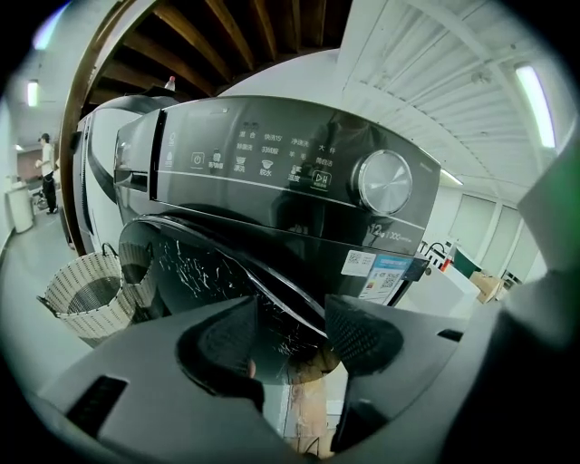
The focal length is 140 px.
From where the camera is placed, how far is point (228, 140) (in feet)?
0.405

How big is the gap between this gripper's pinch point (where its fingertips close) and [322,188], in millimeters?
104

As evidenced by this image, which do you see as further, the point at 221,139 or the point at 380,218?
the point at 380,218

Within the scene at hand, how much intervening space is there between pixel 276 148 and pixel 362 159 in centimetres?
8.8

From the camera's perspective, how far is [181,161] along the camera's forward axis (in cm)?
13.3

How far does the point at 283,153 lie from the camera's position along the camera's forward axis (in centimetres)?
12.6

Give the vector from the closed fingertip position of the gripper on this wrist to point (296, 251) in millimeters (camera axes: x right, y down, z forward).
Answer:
(-2, -29, 51)

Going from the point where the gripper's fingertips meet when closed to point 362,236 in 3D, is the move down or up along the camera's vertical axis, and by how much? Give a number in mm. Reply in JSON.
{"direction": "up", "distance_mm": 47}

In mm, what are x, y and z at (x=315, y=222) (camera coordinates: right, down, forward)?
(27, -9, 148)

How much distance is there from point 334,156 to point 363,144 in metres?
0.036

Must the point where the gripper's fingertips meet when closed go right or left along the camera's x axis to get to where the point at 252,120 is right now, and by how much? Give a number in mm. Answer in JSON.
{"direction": "left", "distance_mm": 48}

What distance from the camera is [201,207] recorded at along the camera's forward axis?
0.491 ft

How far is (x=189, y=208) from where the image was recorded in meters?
0.152

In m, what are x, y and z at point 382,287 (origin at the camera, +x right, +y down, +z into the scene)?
(0.142, 0.089, 0.182)

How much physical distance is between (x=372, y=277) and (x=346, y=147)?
0.171 meters

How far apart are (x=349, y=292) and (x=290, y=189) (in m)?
0.161

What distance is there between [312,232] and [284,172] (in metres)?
0.071

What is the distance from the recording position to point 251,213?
0.148 m

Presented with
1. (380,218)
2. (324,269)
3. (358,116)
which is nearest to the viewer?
(358,116)

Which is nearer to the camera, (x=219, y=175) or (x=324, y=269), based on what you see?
(x=219, y=175)

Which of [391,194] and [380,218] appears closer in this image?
[391,194]

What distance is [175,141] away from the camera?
126 mm

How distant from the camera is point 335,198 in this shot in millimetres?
139

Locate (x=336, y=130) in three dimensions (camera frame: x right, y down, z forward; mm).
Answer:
(45, -102, 116)

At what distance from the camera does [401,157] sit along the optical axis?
109 mm

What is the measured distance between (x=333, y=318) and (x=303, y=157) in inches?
5.57

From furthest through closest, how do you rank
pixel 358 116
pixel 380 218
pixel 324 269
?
pixel 324 269
pixel 380 218
pixel 358 116
